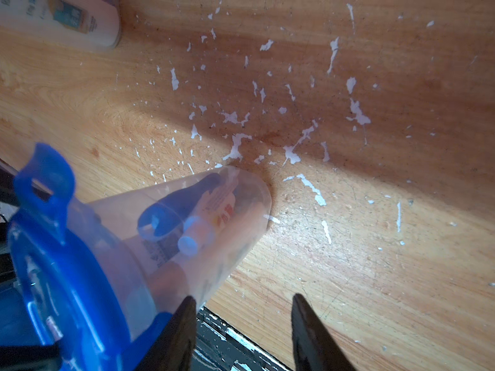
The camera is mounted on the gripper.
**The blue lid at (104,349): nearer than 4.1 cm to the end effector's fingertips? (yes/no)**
No.

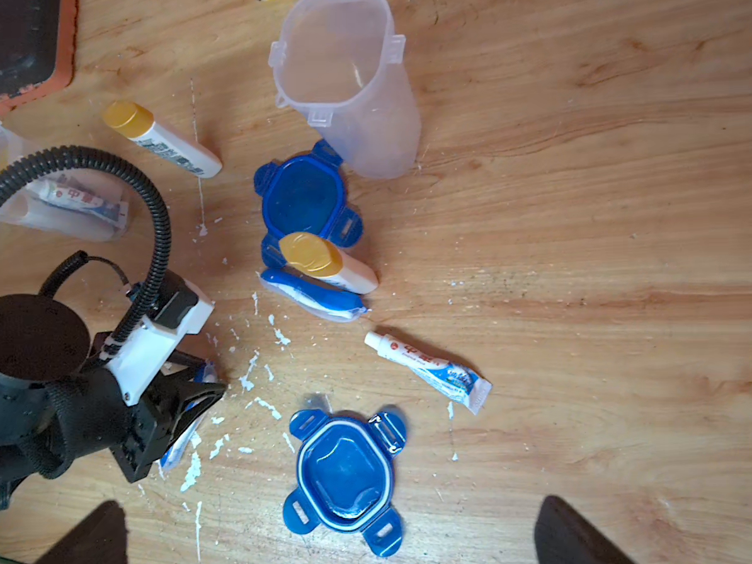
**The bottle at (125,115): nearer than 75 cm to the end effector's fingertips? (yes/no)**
Yes.

